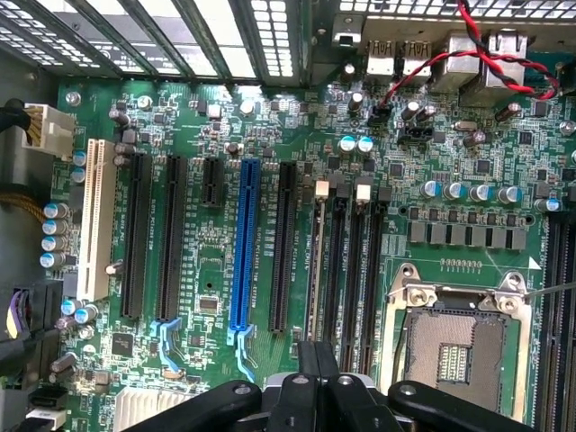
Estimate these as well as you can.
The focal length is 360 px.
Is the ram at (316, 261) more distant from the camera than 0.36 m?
nope

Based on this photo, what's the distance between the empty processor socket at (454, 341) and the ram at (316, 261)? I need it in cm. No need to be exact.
9 cm

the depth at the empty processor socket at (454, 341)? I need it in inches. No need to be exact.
7 in

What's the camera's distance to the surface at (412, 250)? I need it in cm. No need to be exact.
19 cm

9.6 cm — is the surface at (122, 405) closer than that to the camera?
nope

